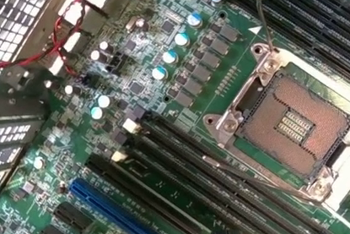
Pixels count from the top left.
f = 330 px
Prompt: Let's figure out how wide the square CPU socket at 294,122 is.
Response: 58 millimeters

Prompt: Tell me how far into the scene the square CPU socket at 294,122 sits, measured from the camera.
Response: 218 millimeters

